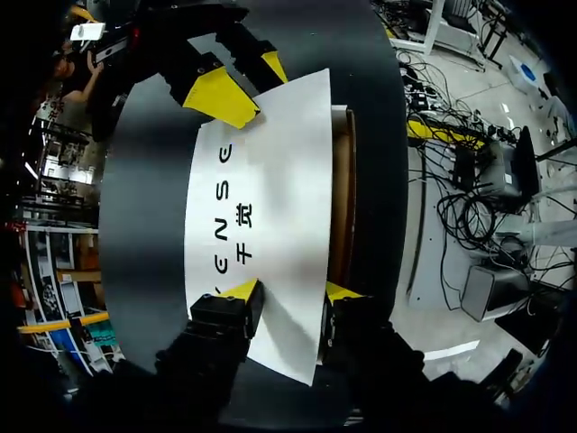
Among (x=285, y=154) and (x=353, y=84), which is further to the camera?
(x=353, y=84)

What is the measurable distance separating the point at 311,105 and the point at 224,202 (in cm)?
8.2

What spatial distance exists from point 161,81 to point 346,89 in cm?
39.9

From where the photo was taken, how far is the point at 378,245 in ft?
0.475

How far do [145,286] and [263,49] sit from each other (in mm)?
357

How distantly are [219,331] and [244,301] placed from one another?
0.021 meters

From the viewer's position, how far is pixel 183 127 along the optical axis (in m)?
0.222

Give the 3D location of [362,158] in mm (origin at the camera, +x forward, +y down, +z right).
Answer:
(153, -47, 63)

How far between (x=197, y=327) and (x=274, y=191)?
0.253ft

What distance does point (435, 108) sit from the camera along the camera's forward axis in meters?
0.719

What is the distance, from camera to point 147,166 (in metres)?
0.246

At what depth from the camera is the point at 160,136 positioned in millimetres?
241

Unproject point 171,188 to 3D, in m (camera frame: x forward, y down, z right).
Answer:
(0.218, -0.032, -0.158)

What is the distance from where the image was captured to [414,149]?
2.448 feet

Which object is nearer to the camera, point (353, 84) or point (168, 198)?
point (353, 84)

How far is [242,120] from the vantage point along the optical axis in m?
0.100

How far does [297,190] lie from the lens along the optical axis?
93 mm

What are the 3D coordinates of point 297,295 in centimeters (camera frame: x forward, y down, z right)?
(9.1, 4.3, 0.4)

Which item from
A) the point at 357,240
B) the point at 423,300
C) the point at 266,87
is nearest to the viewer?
the point at 266,87

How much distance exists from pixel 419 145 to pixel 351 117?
88.9cm

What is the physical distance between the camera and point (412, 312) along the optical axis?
0.714m

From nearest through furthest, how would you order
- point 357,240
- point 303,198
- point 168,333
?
point 303,198
point 357,240
point 168,333

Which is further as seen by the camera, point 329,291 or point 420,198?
point 420,198
